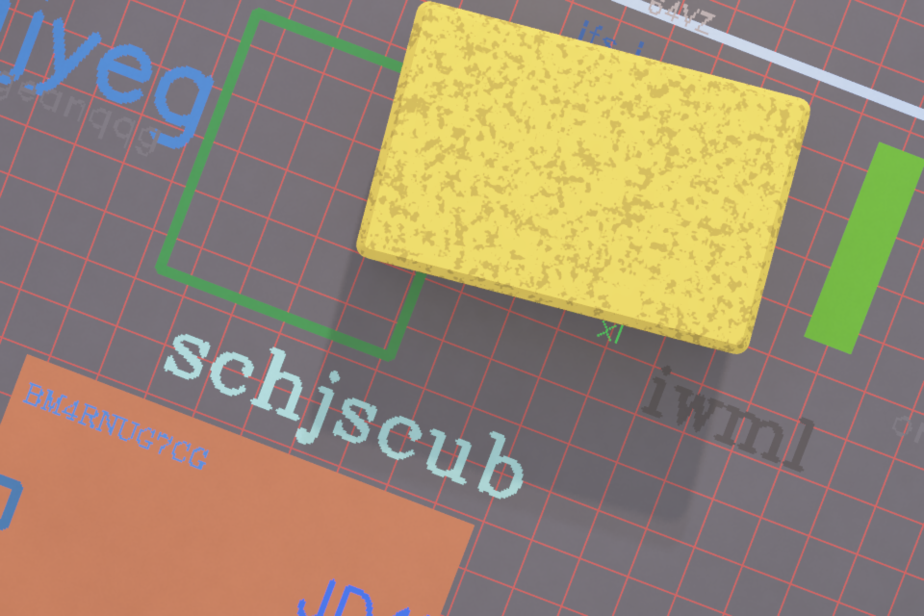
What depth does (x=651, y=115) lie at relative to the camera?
0.306m

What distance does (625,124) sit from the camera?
306mm

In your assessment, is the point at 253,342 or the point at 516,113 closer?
the point at 516,113

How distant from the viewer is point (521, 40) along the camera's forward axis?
306 mm

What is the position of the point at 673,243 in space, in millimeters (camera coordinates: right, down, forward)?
(45, -14, 307)

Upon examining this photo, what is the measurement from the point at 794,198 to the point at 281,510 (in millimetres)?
141

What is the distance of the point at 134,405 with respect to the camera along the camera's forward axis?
13.42 inches

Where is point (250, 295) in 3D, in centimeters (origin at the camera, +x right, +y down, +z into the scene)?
(-5.0, -0.3, 34.1)

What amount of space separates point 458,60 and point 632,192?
46 millimetres

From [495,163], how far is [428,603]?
0.107m

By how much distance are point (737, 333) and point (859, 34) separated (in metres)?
0.084

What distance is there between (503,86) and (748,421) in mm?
100

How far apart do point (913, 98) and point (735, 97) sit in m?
0.059

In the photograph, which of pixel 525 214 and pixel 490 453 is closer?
pixel 525 214

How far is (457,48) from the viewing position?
0.306 metres

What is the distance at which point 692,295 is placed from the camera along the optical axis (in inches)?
12.08

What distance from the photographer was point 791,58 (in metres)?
0.340

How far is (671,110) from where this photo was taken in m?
0.306

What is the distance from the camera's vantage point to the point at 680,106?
1.005ft

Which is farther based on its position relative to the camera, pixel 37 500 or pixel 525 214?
pixel 37 500

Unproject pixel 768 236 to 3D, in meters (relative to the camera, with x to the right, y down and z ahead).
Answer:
(0.065, -0.015, 0.307)
